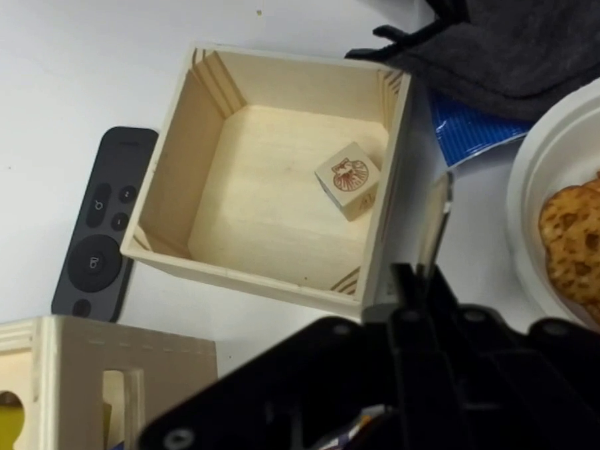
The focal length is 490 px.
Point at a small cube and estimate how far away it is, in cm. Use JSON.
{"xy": [347, 173], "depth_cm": 27.8}
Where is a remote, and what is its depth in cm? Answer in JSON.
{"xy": [96, 268], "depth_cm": 31.7}
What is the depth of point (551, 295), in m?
0.22
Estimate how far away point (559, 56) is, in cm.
24.4
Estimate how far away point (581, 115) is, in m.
0.25
